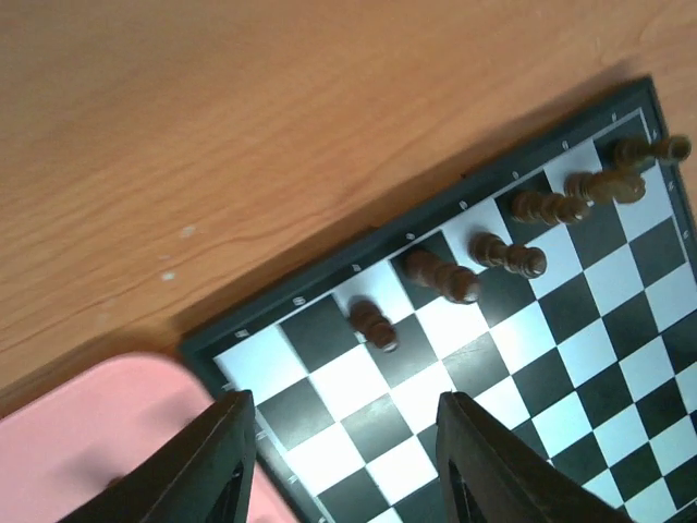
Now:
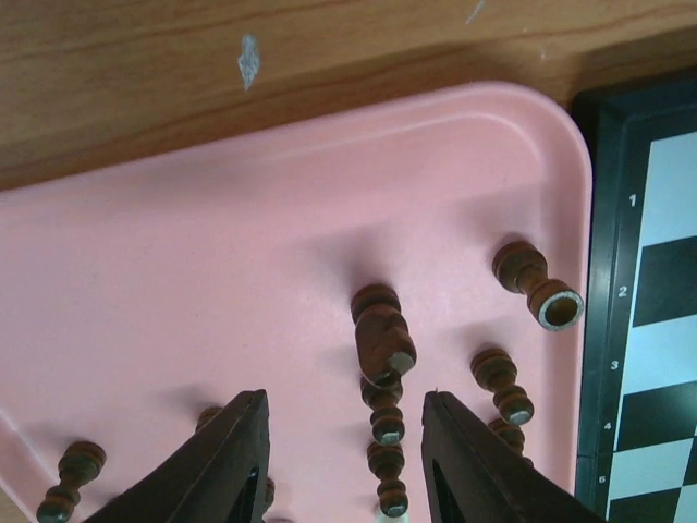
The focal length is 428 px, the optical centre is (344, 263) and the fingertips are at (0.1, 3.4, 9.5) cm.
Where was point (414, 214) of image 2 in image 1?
[116, 429]
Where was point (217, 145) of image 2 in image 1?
out of view
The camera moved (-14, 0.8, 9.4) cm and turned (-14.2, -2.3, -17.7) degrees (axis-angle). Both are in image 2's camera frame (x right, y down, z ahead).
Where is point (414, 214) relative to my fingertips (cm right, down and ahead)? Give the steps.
Match in image 1: (116, 429)
Lens distortion: small
With the camera's turn undone = (116, 429) rotated by (14.2, 2.3, 17.7) degrees = (125, 247)
Disparity in x = 125 − 414 = -289 px
Pixels from centre = 125 − 344 = -219 px
Depth = (focal length × move right − pixels from centre × move ahead) ÷ disparity = (428 × (-14) − (-219) × 9.4) ÷ (-289) = (-5992 − (-2058.6)) ÷ (-289) = -3933.4 ÷ (-289) = 13.6 cm
Right of the camera = (x − centre x) × depth ÷ focal length = (414 − 344) × 13.6 ÷ 428 = 2.2 cm
Down from the camera = (y − centre y) × depth ÷ focal length = (214 − 263) × 13.6 ÷ 428 = -1.6 cm
From the fingertips = (right, down, depth) − fingertips = (2.2, -1.6, 13.6) − (0.1, 3.4, 9.5) = (2.1, -5.0, 4.1) cm
If I closed now, would that point be between the fingertips? no
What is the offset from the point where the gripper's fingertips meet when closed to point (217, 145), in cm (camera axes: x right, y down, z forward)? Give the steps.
Match in image 1: out of view, so can't triangulate
Depth ≈ 11.3 cm
Right of the camera = (x − centre x) × depth ÷ focal length = (217 − 344) × 11.3 ÷ 428 = -3.4 cm
Down from the camera = (y − centre y) × depth ÷ focal length = (145 − 263) × 11.3 ÷ 428 = -3.1 cm
From the fingertips = (right, down, depth) − fingertips = (-3.4, -3.1, 11.3) − (0.1, 3.4, 9.5) = (-3.5, -6.5, 1.8) cm
If I closed now, would that point be between the fingertips? no
